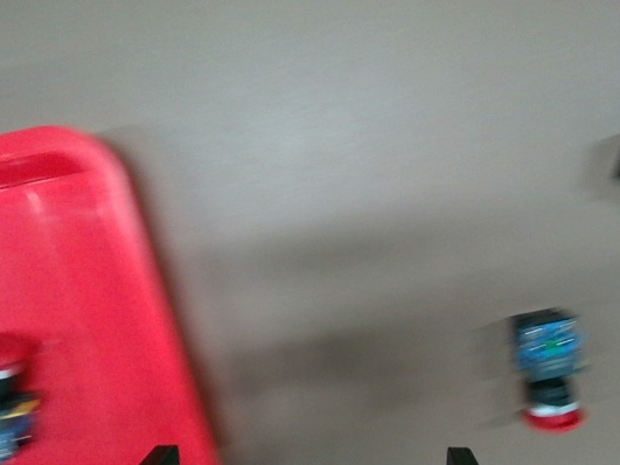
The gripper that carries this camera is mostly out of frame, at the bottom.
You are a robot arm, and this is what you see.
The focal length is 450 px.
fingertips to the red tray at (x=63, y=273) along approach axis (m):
0.131
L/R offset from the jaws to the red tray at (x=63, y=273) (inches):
6.7 left
